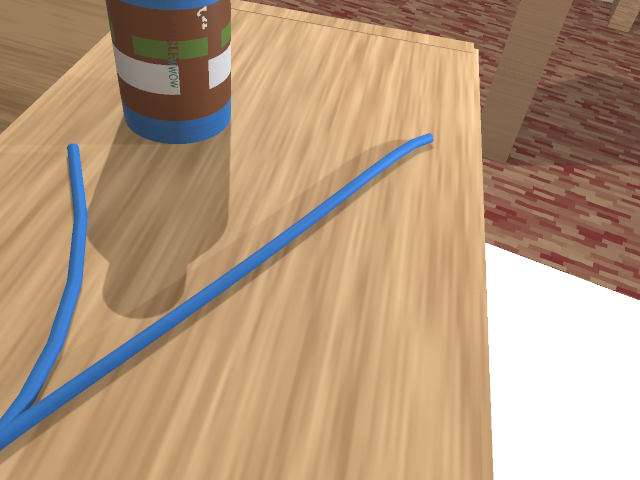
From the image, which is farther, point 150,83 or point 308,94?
point 308,94

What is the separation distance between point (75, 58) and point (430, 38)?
12.70 inches

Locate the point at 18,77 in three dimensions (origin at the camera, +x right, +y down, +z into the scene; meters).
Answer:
(-0.298, -0.161, 0.565)

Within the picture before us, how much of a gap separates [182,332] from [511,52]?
158.3cm

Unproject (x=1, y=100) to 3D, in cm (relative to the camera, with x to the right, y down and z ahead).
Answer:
(-33.1, -14.5, 59.4)

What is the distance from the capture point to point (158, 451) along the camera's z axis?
193 millimetres

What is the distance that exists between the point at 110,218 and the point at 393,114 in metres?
0.18

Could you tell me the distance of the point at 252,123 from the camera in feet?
1.11

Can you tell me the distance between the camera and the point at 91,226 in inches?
10.40

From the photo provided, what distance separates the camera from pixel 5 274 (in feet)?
0.79

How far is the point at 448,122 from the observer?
361 mm

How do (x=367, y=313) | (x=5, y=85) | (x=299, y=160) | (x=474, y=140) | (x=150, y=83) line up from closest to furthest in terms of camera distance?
(x=367, y=313) < (x=150, y=83) < (x=299, y=160) < (x=474, y=140) < (x=5, y=85)

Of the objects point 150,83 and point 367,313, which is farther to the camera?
point 150,83

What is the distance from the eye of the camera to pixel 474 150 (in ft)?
1.12

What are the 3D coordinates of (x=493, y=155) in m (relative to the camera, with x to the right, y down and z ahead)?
(0.549, -0.267, 1.805)

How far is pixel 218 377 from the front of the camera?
8.49 inches

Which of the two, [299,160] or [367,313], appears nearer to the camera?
[367,313]

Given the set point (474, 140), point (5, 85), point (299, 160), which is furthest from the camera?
point (5, 85)

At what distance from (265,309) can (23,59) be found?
451 mm

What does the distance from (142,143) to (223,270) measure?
104 millimetres

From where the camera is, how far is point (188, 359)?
22.0 cm

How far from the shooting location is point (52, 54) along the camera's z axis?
0.53m

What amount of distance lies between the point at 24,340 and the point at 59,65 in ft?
1.32
